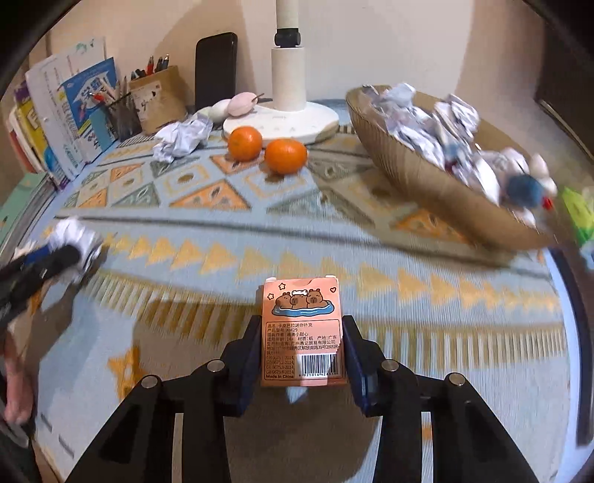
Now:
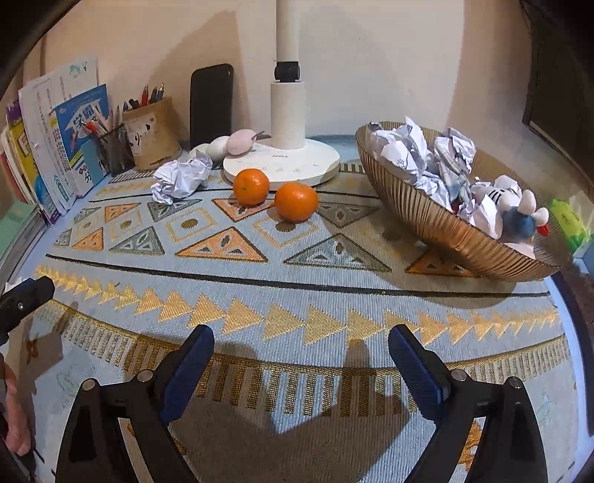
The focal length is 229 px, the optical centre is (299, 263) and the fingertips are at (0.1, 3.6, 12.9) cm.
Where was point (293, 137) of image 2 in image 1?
[292, 99]
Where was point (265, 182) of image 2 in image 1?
[258, 139]
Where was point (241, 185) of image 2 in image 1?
[234, 141]
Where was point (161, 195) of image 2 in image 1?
[162, 154]
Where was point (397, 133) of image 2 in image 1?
[391, 95]
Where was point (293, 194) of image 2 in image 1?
[281, 149]
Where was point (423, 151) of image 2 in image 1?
[419, 113]
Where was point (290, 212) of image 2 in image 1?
[278, 165]
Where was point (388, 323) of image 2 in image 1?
[364, 275]
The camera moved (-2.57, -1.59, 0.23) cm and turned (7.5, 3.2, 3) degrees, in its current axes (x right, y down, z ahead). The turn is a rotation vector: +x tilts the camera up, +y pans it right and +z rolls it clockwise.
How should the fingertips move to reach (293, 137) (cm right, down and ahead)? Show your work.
Match in image 1: (292, 99)
Lens distortion: too large to triangulate
Depth ≈ 28.3 cm
Right of the camera ≈ -0.9 cm
Down from the camera ≈ -17.4 cm
Offset = (right, down, depth) - fingertips = (-0.9, -17.4, 28.3) - (0.1, 3.6, 12.9) = (-1.0, -21.0, 15.4) cm
Between the fingers? no
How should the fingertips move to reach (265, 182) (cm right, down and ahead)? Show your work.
Match in image 1: (258, 139)
Lens distortion: too large to triangulate
Depth ≈ 21.3 cm
Right of the camera ≈ -3.3 cm
Down from the camera ≈ -7.8 cm
Offset = (right, down, depth) - fingertips = (-3.3, -7.8, 21.3) - (0.1, 3.6, 12.9) = (-3.4, -11.4, 8.4) cm
Between the fingers? no
